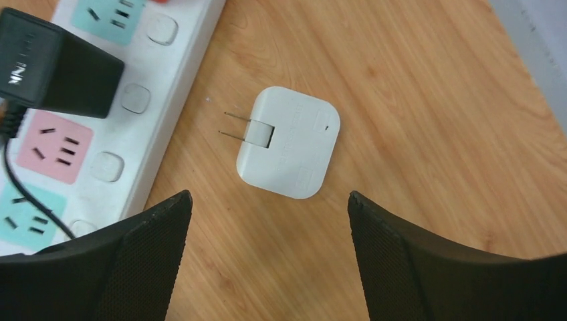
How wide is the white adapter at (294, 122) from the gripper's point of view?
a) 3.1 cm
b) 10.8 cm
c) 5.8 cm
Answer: c)
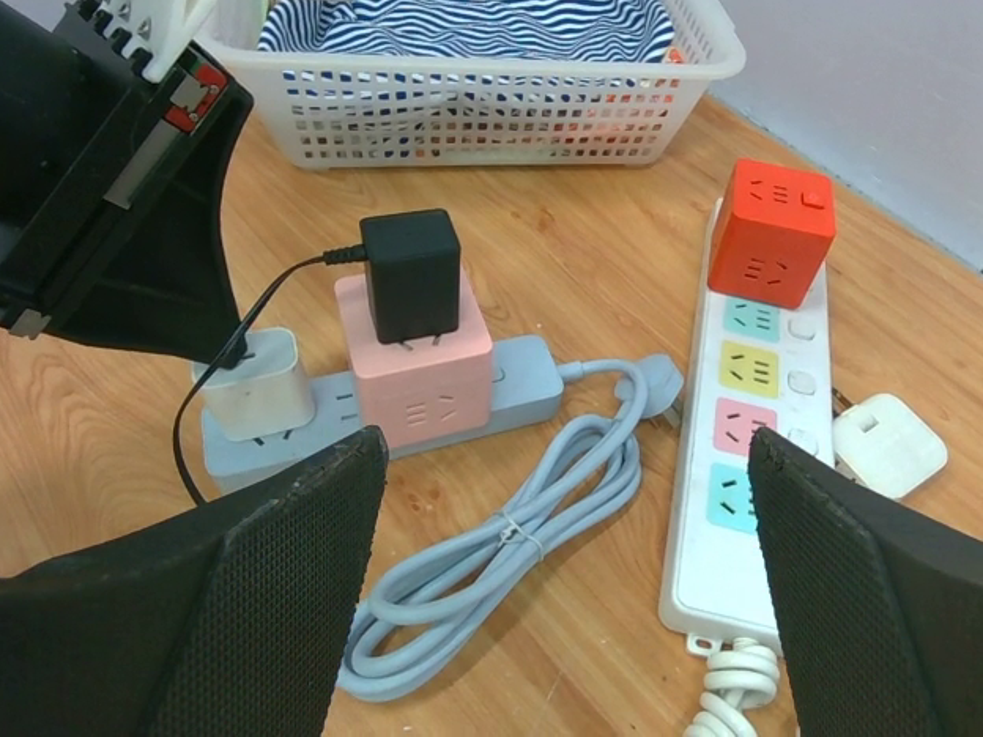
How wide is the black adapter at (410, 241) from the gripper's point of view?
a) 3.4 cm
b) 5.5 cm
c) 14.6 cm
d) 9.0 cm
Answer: a)
